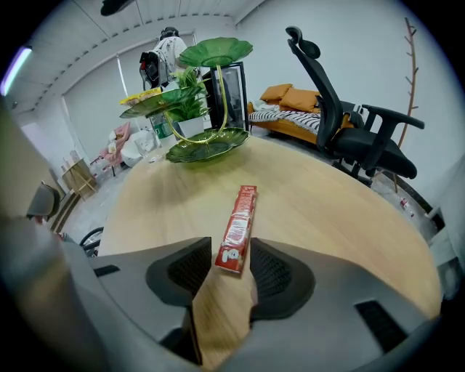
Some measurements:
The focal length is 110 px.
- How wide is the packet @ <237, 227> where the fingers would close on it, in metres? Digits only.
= 0.029
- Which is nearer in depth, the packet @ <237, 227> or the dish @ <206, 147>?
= packet
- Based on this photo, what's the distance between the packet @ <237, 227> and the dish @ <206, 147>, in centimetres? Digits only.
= 28.4
